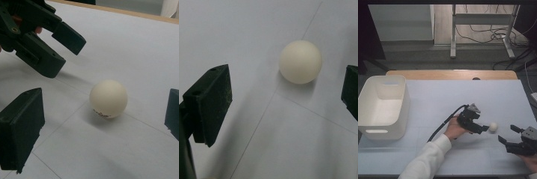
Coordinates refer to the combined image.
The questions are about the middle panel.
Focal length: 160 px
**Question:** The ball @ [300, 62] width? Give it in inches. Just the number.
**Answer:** 1.5

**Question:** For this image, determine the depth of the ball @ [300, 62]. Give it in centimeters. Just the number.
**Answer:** 13.5

